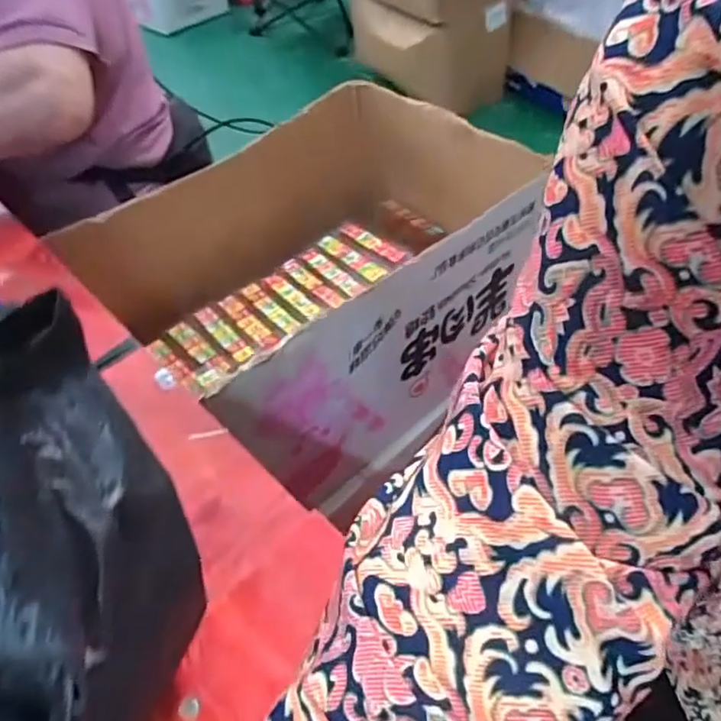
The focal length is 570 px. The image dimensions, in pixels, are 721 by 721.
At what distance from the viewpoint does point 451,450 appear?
0.137 metres

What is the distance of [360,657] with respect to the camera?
12.5 centimetres

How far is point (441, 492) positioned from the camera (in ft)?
0.442

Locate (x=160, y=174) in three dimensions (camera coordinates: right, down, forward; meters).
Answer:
(-0.295, -0.274, 0.845)

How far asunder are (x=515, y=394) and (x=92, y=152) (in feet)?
2.669

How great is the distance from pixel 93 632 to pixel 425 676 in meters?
0.145

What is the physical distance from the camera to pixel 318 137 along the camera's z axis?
85.3cm

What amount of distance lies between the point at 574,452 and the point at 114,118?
0.826m

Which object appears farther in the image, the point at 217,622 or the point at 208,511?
the point at 208,511

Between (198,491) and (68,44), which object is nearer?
(198,491)

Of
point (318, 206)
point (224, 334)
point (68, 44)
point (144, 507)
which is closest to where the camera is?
point (144, 507)

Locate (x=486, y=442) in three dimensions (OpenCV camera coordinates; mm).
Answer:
(28, 18, 128)

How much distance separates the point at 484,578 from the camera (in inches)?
4.80

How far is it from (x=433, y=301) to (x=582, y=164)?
550 mm

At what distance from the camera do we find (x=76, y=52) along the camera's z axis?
588mm

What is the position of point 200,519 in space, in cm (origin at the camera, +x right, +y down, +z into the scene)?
(-10.3, 10.2, 36.9)

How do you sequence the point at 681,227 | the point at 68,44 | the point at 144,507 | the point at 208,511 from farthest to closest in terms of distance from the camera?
the point at 68,44 → the point at 208,511 → the point at 144,507 → the point at 681,227

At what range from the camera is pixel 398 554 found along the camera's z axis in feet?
0.446

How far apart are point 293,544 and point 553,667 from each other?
0.819 ft

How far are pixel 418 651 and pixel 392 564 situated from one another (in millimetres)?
19

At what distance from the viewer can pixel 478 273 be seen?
2.309ft

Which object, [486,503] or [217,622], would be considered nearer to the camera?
[486,503]

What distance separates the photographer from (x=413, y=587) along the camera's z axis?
13.0cm
